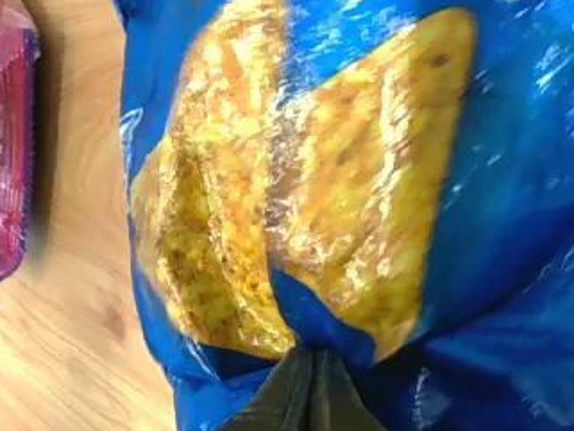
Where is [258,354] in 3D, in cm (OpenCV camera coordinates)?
(-0.5, 2.7, 13.4)

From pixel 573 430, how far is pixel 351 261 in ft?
0.143

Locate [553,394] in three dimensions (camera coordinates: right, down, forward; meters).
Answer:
(0.041, 0.027, 0.101)

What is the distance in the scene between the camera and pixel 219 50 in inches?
4.91

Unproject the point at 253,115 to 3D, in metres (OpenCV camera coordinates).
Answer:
(-0.006, -0.017, 0.121)

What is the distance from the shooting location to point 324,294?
0.117 meters

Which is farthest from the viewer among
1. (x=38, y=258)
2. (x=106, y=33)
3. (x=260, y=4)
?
(x=38, y=258)

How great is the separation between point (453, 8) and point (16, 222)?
9.23 inches

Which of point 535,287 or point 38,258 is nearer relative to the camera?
point 535,287

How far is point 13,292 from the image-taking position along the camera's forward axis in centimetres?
34.5

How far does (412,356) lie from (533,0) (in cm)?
5.9

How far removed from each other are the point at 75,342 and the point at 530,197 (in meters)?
0.236

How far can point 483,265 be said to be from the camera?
0.344 ft

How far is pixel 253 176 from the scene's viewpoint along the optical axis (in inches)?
4.83

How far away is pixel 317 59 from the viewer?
112mm

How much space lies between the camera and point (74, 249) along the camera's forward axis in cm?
28.6

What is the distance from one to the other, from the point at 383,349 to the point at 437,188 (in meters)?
0.029

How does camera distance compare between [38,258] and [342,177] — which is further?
[38,258]

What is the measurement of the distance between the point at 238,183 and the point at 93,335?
7.01 inches

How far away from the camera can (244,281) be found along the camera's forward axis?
5.09 inches

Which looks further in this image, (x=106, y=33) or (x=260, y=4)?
(x=106, y=33)

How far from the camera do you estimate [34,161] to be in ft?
1.009

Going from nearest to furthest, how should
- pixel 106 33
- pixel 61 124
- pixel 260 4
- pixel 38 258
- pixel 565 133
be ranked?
pixel 565 133 → pixel 260 4 → pixel 106 33 → pixel 61 124 → pixel 38 258
